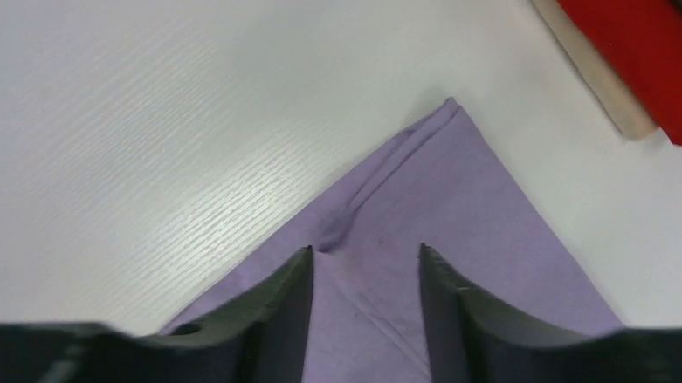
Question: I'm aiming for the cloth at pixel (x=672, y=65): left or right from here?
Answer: Right

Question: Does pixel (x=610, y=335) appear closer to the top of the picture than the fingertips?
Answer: No

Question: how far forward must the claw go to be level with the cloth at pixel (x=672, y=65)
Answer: Approx. 10.5 cm

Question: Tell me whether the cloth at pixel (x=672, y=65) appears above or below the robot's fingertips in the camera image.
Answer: Above

